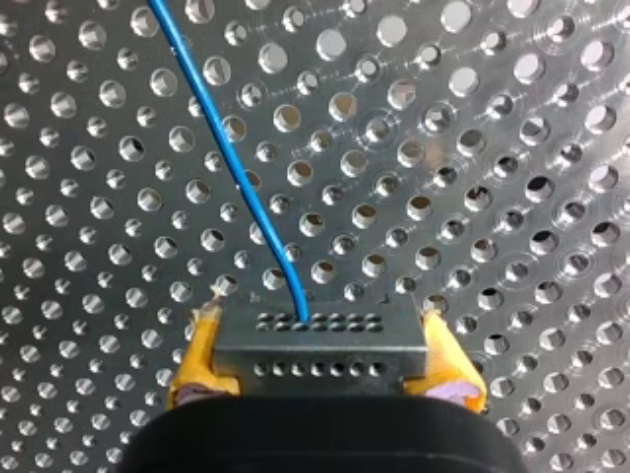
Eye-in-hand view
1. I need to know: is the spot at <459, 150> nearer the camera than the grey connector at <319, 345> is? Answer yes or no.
No
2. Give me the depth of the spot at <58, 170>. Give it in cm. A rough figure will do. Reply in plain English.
About 23cm from the camera.
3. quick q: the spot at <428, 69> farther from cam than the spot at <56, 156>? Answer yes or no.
No
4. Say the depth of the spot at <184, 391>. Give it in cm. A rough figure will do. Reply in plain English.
Approximately 11cm.
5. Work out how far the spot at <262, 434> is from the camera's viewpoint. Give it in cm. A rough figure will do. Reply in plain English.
It's roughly 8cm from the lens.
